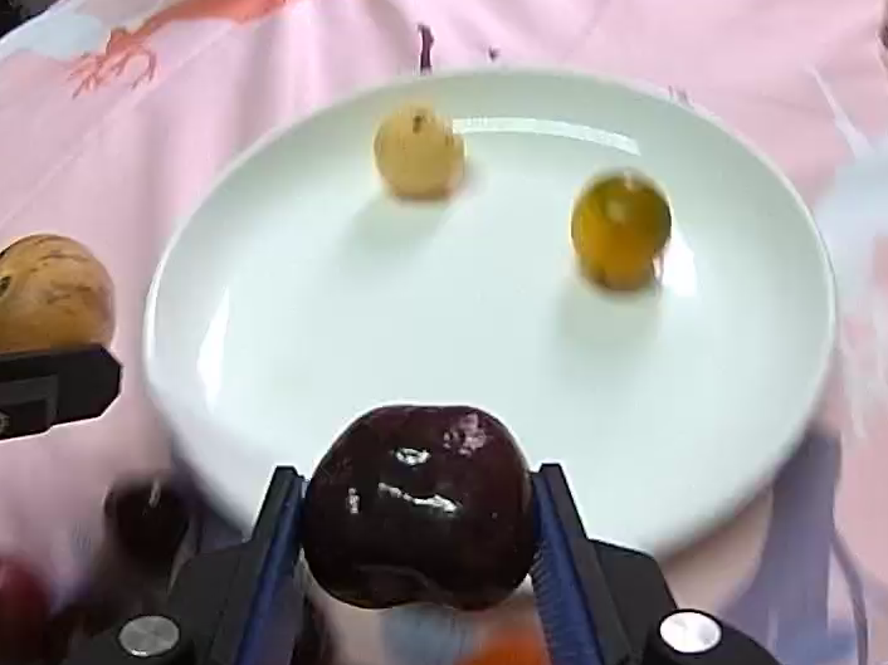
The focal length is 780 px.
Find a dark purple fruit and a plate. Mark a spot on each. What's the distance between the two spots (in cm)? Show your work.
Dark purple fruit: at (415, 502), depth ≈ 10.3 cm
Plate: at (497, 338), depth ≈ 28.7 cm
Offset across the image ≈ 3.1 cm
Depth offset = 28.7 - 10.3 = 18.4 cm
Distance = √(offset across the image² + depth offset²) = √(3.1² + 18.4²) = 18.7 cm
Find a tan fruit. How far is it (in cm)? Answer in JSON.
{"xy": [40, 297], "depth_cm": 16.6}
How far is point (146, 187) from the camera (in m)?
0.392
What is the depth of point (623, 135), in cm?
33.9
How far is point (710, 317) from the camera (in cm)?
27.7
